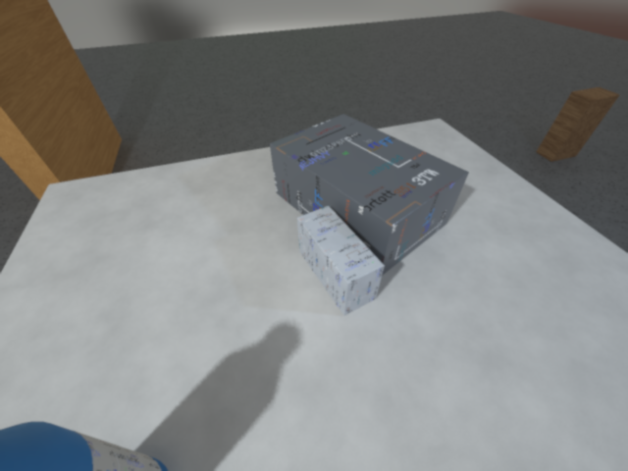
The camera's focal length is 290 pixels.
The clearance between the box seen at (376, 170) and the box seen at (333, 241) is 0.2 in.
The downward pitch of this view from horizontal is 46°.
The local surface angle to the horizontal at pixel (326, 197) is 90°.
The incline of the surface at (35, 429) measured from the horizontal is 66°.
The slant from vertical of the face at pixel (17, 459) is 24°.
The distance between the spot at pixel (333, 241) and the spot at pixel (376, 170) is 4.3 in.
